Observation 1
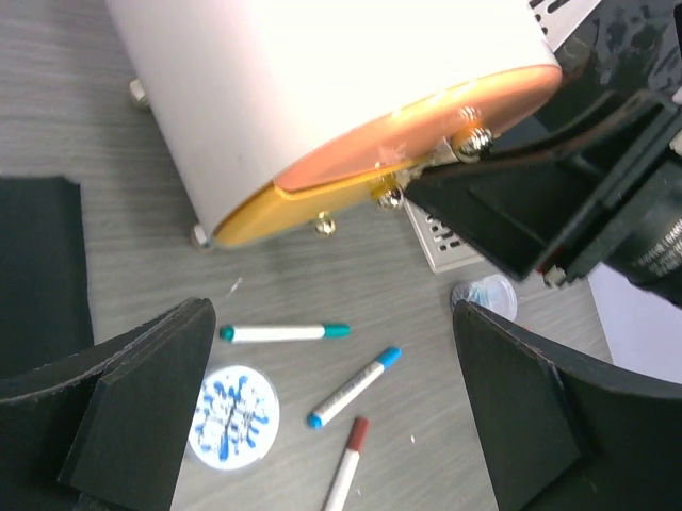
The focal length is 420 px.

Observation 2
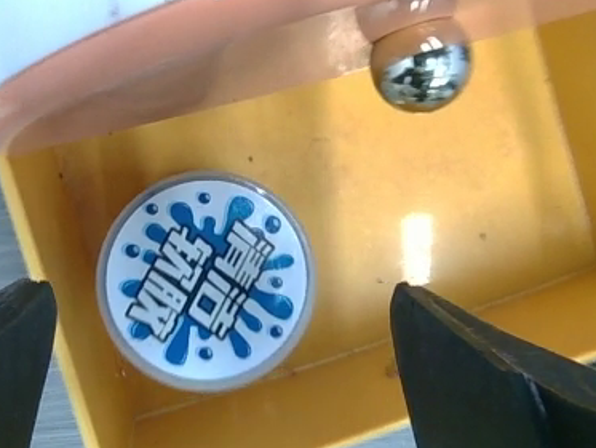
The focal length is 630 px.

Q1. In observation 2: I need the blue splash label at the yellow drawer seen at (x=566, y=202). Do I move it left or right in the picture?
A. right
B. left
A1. A. right

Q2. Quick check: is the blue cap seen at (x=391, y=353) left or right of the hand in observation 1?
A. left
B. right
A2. B. right

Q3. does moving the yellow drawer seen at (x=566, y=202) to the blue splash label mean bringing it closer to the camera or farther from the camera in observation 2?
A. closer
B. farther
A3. A. closer

